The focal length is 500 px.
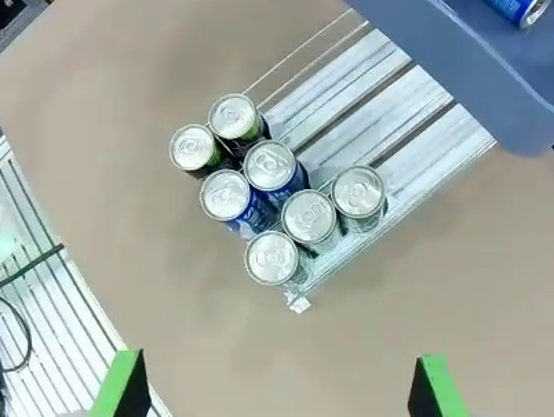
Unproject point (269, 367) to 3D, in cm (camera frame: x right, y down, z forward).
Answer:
(-0.9, 19.6, 58.8)

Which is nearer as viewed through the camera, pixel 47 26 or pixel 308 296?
pixel 308 296

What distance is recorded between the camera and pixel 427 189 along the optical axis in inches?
22.99

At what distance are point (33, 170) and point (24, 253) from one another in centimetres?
22.1

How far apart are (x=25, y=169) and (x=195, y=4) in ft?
1.211

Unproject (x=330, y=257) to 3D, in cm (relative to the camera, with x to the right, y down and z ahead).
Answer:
(6.4, 5.9, 59.0)

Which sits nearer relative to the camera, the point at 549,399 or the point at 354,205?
the point at 354,205

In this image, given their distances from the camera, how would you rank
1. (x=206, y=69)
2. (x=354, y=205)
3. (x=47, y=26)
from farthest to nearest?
(x=47, y=26), (x=206, y=69), (x=354, y=205)

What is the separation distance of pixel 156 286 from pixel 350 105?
0.346m

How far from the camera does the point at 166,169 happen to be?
666 mm

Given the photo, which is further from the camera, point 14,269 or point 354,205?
point 14,269

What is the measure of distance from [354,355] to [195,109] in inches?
15.32

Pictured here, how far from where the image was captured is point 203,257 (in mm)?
631

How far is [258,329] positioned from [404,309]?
0.180m

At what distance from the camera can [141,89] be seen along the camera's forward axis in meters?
0.699

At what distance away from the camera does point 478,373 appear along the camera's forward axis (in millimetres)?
537

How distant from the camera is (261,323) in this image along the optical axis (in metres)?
0.601

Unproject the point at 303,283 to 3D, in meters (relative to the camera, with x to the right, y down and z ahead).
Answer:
(0.032, 0.090, 0.591)

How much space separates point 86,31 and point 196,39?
8.17 inches

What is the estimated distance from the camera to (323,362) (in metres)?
0.577

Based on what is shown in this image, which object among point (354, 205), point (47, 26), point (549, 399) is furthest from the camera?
point (47, 26)

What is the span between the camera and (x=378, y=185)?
1.516 feet

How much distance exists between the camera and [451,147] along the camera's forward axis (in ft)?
1.930
